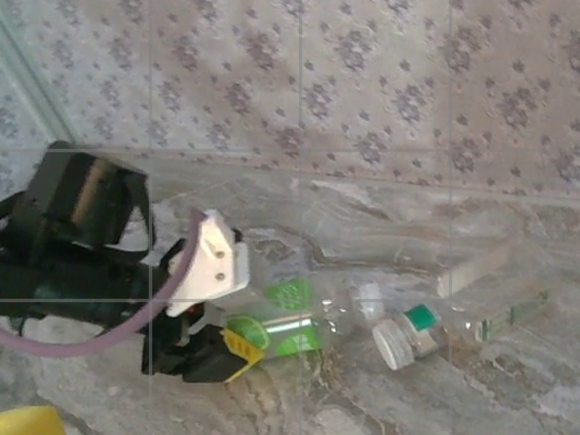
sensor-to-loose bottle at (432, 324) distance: 432mm
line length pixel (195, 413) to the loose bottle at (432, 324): 224mm
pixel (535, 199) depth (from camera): 573mm
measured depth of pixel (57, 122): 906mm
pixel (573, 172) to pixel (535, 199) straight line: 49mm
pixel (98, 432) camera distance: 492mm
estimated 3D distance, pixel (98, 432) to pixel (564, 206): 514mm
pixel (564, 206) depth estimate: 555mm
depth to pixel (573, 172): 559mm
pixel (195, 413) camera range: 481mm
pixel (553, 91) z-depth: 511mm
